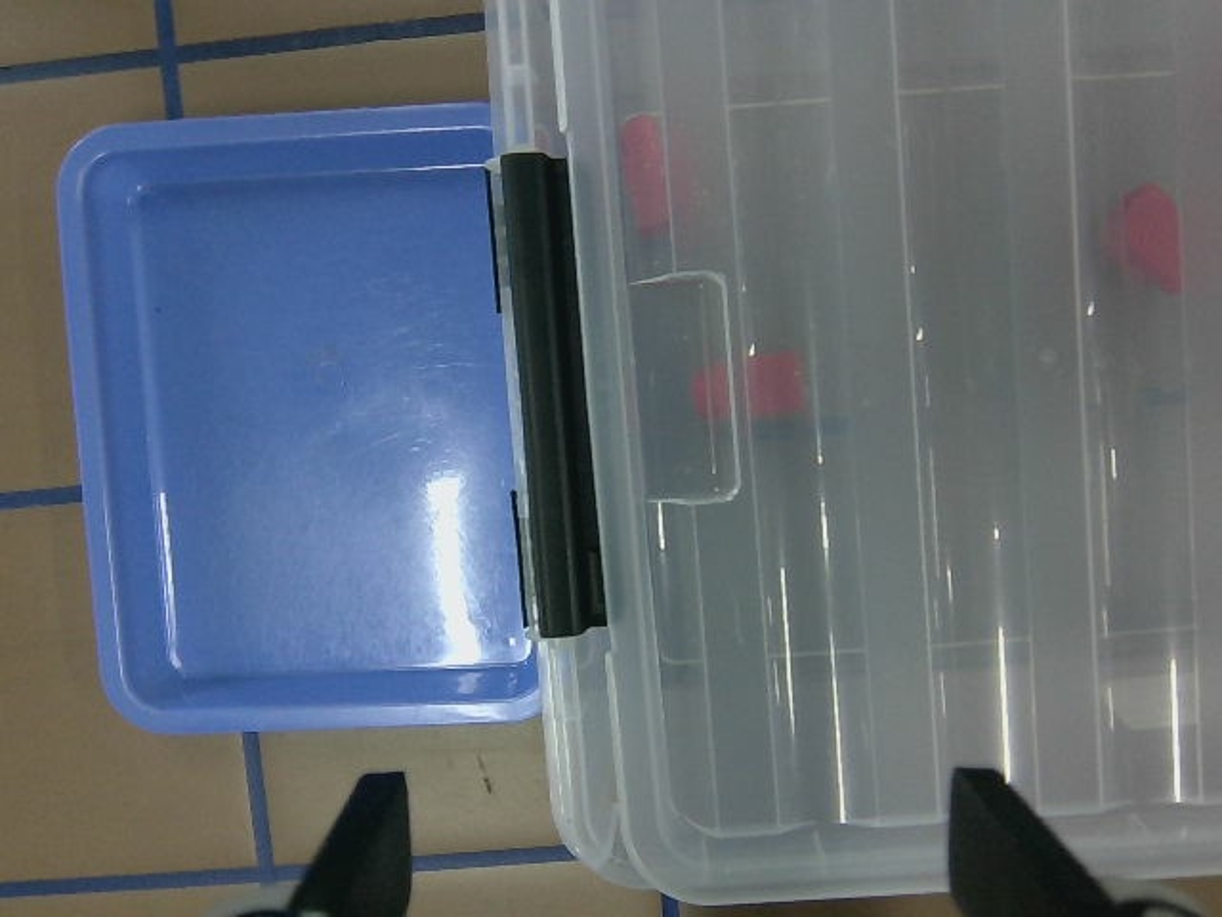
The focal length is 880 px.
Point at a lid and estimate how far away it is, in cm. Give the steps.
Pixel: (287, 323)
Endpoints: (270, 117), (321, 726)
Apparent span = √((321 - 270)² + (726 - 117)²) = 611 px
Actual span ≈ 33.6 cm
Distance from the camera = focal length · actual span / apparent span = 880 · 33.6 / 611 = 48.4 cm
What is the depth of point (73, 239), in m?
0.485
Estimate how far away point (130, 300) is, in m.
0.503
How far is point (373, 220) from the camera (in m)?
0.497
